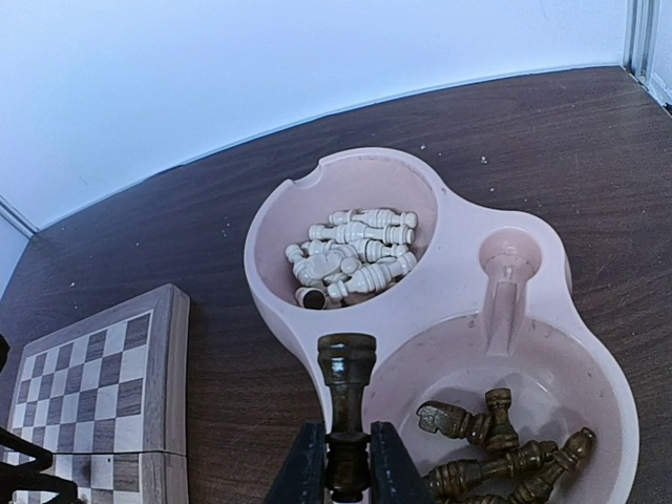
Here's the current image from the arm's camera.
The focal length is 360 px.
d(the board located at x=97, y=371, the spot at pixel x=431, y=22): 48.0 cm.
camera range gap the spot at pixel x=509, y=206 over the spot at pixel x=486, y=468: 10.8 cm.
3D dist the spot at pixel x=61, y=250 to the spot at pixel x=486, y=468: 65.3 cm.
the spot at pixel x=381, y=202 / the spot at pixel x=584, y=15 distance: 34.5 cm.
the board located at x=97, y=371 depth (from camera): 25.3 cm.
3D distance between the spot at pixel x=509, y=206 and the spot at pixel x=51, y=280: 62.0 cm.
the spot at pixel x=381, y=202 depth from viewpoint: 26.6 cm.
